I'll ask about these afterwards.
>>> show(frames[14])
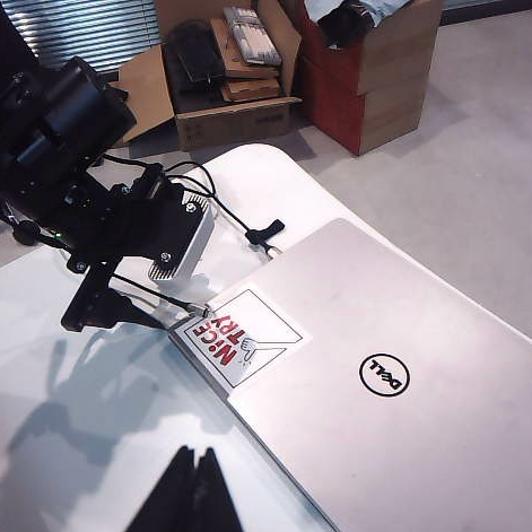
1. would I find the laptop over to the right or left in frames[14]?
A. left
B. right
B
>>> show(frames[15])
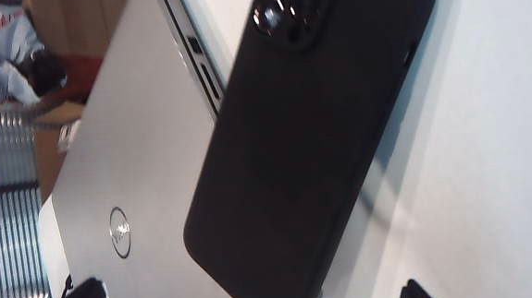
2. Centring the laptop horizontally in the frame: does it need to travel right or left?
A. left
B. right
B
